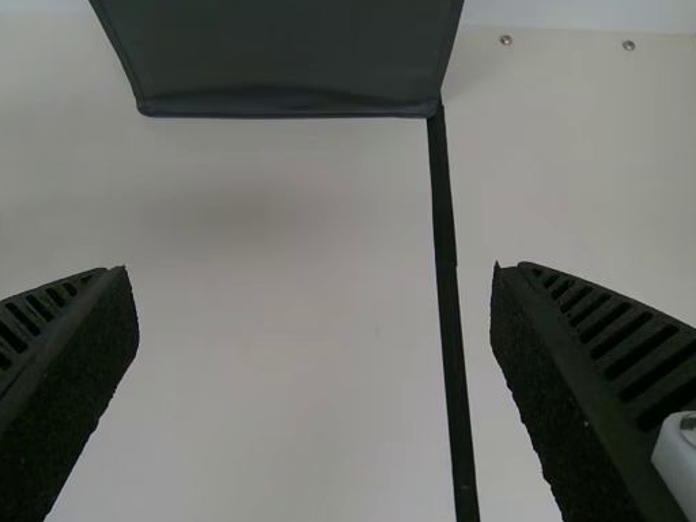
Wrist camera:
Give me the depth of point (118, 283). [centimeters]
Answer: 10.9 cm.
Give me the depth of point (31, 413). [centimeters]
Answer: 7.7 cm.
Give me the depth of point (324, 309). [centimeters]
Answer: 45.2 cm.
Give me the depth of point (464, 218). [centimeters]
Answer: 49.3 cm.
Give me the depth of point (674, 159). [centimeters]
Answer: 53.0 cm.
